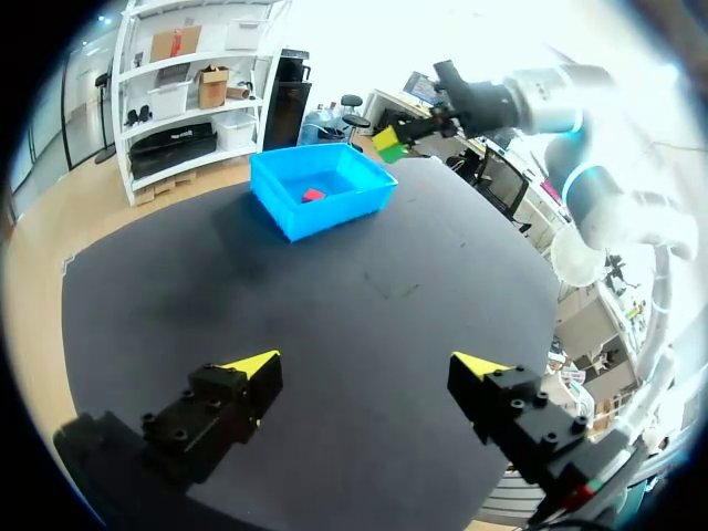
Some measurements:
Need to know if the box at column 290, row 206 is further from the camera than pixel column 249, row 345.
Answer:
yes
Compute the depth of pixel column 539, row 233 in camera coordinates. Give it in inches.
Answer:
87.0 inches
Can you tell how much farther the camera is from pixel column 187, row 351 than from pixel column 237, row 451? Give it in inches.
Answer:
1.6 inches
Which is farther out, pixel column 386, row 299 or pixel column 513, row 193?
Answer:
pixel column 513, row 193
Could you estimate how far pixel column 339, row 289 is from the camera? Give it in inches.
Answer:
12.4 inches
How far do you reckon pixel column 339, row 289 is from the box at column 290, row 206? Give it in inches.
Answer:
5.1 inches
